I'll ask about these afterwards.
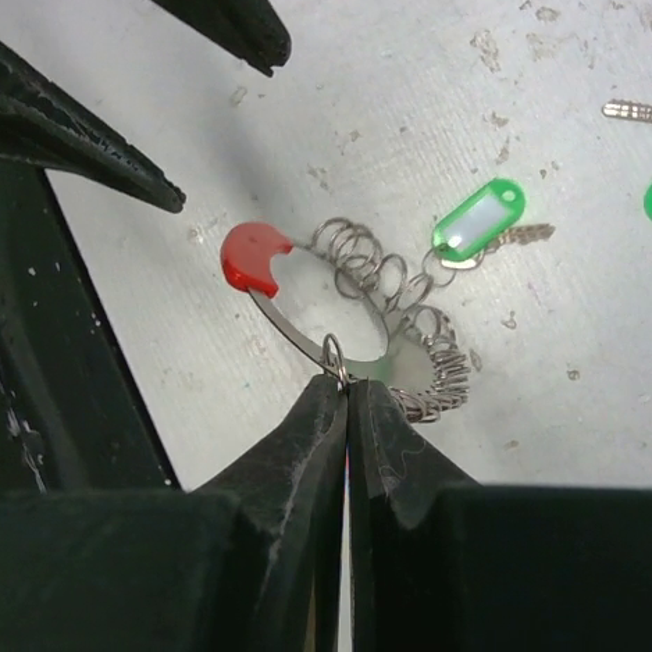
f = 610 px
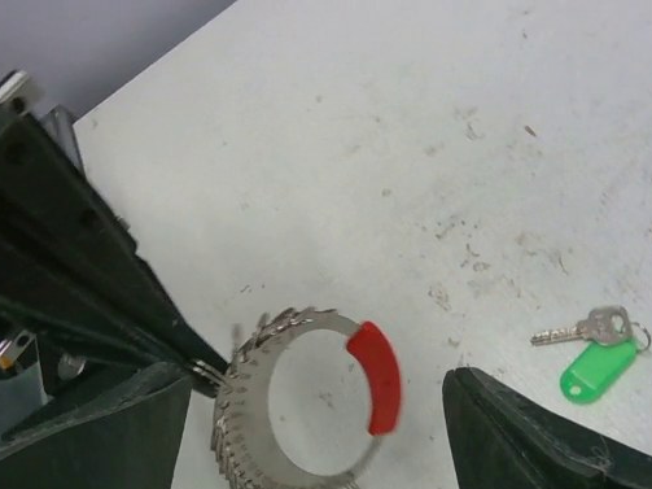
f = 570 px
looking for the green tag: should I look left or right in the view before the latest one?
Right

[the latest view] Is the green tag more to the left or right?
Right

